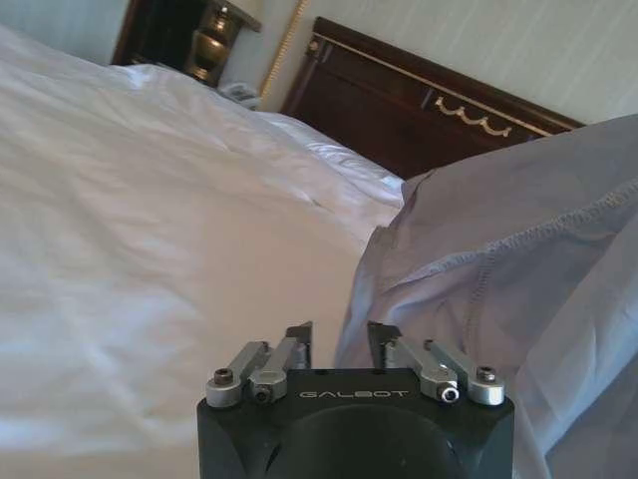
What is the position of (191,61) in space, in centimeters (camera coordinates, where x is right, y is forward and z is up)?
(-74.1, 225.4, 105.4)

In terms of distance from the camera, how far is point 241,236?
51.2 cm

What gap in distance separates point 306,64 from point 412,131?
711 millimetres

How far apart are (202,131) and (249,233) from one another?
0.60 m

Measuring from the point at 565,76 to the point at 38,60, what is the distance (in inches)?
69.93

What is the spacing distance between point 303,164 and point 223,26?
5.392ft

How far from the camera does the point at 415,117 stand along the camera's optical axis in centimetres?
182.7

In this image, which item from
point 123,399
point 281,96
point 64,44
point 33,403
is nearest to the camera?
point 33,403

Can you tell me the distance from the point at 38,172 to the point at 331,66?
6.187 ft

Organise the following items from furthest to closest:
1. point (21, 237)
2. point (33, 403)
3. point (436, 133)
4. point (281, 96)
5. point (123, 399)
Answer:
1. point (281, 96)
2. point (436, 133)
3. point (21, 237)
4. point (123, 399)
5. point (33, 403)

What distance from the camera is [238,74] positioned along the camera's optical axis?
2.42m

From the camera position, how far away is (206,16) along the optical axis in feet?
7.25

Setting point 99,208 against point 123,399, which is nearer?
point 123,399

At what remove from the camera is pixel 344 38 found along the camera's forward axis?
6.506ft

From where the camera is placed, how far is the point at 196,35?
85.18 inches

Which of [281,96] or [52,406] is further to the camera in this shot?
[281,96]

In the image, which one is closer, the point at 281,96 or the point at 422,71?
the point at 422,71

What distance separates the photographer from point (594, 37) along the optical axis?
1.52 meters

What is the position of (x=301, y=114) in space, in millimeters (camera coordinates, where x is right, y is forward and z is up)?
(-102, 2136, 707)

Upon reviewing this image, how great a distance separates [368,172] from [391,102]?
0.52 metres

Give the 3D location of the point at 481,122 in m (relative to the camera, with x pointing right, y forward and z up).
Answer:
(0.695, 1.682, 0.524)

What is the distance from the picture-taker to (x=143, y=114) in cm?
86.5

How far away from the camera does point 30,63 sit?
0.78 m
